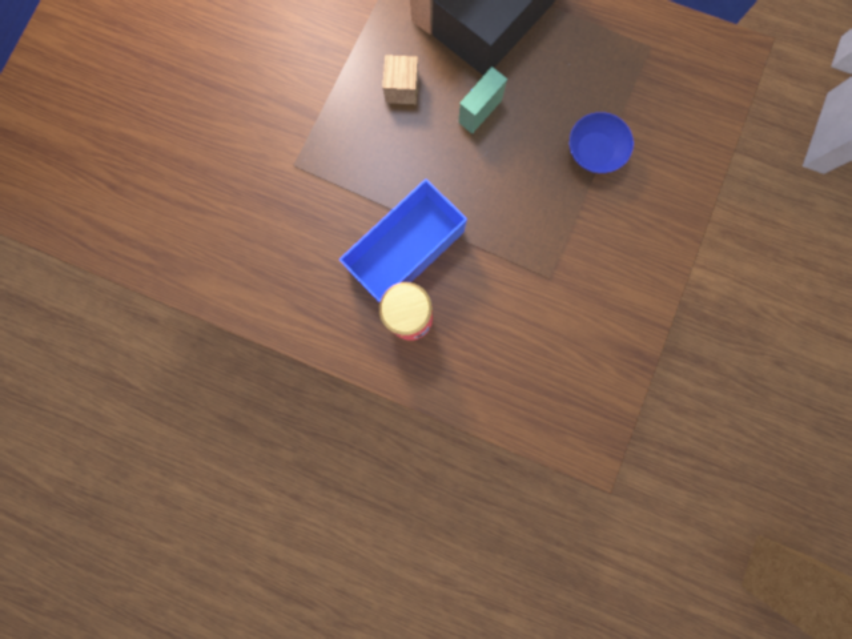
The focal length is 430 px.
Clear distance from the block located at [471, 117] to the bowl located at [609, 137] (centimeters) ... 12.0
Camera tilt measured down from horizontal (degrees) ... 84
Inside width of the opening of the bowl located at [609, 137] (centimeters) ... 9.2
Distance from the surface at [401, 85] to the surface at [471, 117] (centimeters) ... 11.9
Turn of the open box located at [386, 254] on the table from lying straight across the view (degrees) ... 44
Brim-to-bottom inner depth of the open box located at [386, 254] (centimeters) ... 5.5
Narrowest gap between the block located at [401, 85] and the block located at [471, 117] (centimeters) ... 7.4
